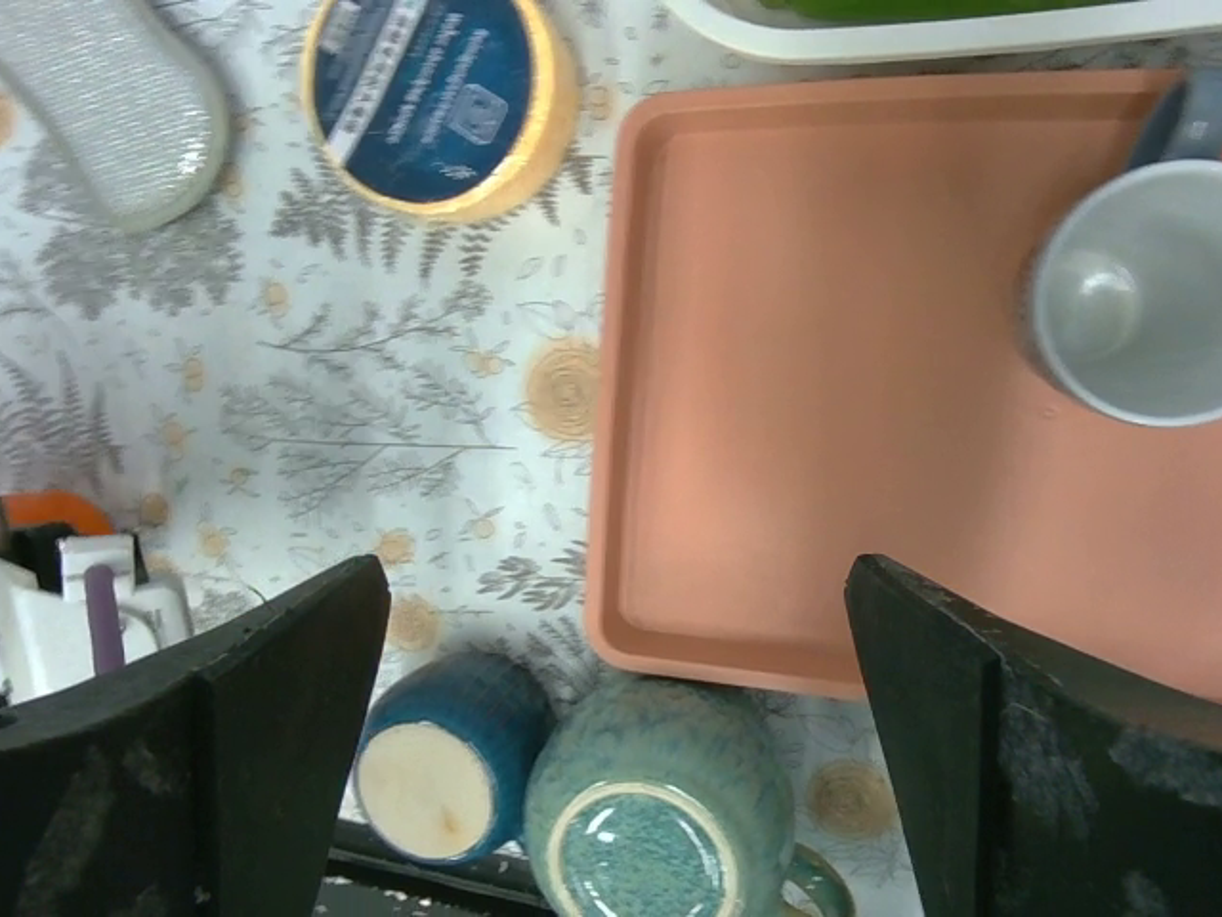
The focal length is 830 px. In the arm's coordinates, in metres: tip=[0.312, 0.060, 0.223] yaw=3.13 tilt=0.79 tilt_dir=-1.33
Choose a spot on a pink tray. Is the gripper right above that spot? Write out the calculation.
Pink tray: pixel (835, 425)
Going straight down, the gripper lands at: (739, 459)
Gap right in the image ~ 0.038 m
Gap up in the image ~ 0.014 m
Image right, in the arm's axes = (cos(yaw), sin(yaw)) = (cos(3.13), sin(3.13)) = (-1.000, 0.012)
Image up, in the arm's axes = (-sin(yaw), cos(yaw)) = (-0.012, -1.000)
Move = gap right * image right + gap up * image up = 0.038 * (-1.000, 0.012) + 0.014 * (-0.012, -1.000) = (-0.038, -0.014) m
New position = tip + move = (0.312, 0.060) + (-0.038, -0.014) = (0.274, 0.046) m
Distance to move = sqrt((-0.038)**2 + (-0.014)**2) = 0.040 m
Lined up (within 0.02 m)? 0.040 >= 0.02, so no
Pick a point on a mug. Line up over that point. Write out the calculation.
Mug: pixel (661, 788)
Going straight down, the gripper lands at: (739, 459)
Gap right in the image ~ -0.019 m
Gap up in the image ~ -0.112 m
Image right, in the arm's axes = (cos(yaw), sin(yaw)) = (cos(3.13), sin(3.13)) = (-1.000, 0.012)
Image up, in the arm's axes = (-sin(yaw), cos(yaw)) = (-0.012, -1.000)
Move = gap right * image right + gap up * image up = -0.019 * (-1.000, 0.012) + (-0.112) * (-0.012, -1.000) = (0.020, 0.112) m
New position = tip + move = (0.312, 0.060) + (0.020, 0.112) = (0.332, 0.172) m
Distance to move = sqrt(0.020**2 + 0.112**2) = 0.114 m
Lined up already (within 0.02 m)? 0.114 >= 0.02, so no
